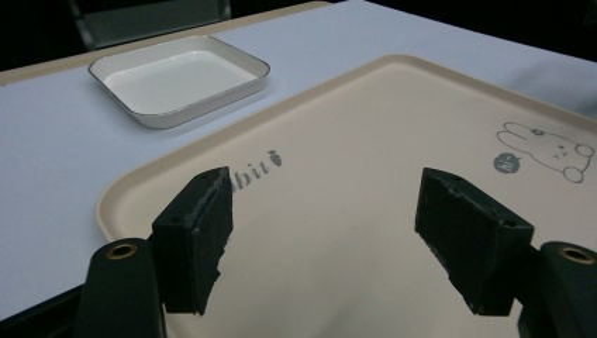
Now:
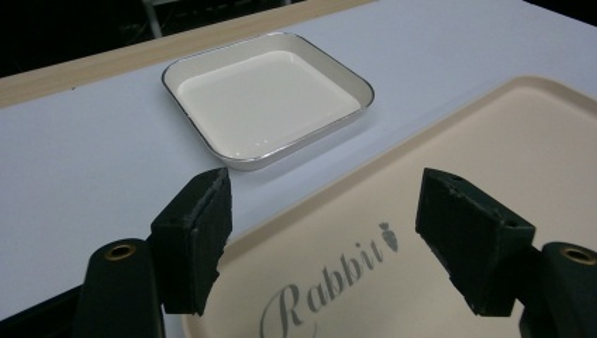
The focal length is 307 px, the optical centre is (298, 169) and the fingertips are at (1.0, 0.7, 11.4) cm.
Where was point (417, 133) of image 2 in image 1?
[302, 92]
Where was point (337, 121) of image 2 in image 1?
[239, 86]
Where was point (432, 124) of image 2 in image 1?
[315, 86]
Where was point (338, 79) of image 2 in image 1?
[243, 64]
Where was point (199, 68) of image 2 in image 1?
[124, 64]
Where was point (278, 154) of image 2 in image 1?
[187, 111]
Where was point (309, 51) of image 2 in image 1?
[220, 47]
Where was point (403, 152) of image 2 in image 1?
[292, 106]
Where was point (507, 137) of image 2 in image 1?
[377, 94]
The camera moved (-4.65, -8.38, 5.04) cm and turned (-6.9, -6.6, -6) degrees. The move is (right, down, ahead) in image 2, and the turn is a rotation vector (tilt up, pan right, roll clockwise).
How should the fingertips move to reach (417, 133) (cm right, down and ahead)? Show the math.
Match in image 1: (302, 92)
Lens distortion: small
Without the rotation = (302, 92) rotated by (6.9, 6.6, 6) degrees = (349, 53)
Shift in y = 53 - 133 = -80 px
Pixels from centre = 53 - 169 = -116 px
Depth = (focal length * move down - pixels from centre * move ahead) / shift = (307 * (-8.38) - (-116) * 5.04) / (-80) = (-2572.66 - (-584.64)) / (-80) = -1988.02 / (-80) = 24.9 cm
Right of the camera = (x - centre x) * depth / focal length = (417 - 298) * 24.9 / 307 = 9.7 cm
Down from the camera = (y - centre y) * depth / focal length = (133 - 169) * 24.9 / 307 = -2.9 cm
From the fingertips = (right, down, depth) - fingertips = (9.7, -2.9, 24.9) - (1.0, 0.7, 11.4) = (8.7, -3.6, 13.5) cm
Between the fingers? no
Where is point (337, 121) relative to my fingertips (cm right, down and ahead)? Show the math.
Match in image 1: (239, 86)
Lens distortion: small
Without the rotation = (239, 86) rotated by (6.9, 6.6, 6) degrees = (284, 42)
Shift in y = 42 - 121 = -79 px
Pixels from centre = 42 - 169 = -127 px
Depth = (focal length * move down - pixels from centre * move ahead) / shift = (307 * (-8.38) - (-127) * 5.04) / (-79) = (-2572.66 - (-640.08)) / (-79) = -1932.58 / (-79) = 24.5 cm
Right of the camera = (x - centre x) * depth / focal length = (337 - 298) * 24.5 / 307 = 3.1 cm
Down from the camera = (y - centre y) * depth / focal length = (121 - 169) * 24.5 / 307 = -3.8 cm
From the fingertips = (right, down, depth) - fingertips = (3.1, -3.8, 24.5) - (1.0, 0.7, 11.4) = (2.1, -4.5, 13.1) cm
Between the fingers? no
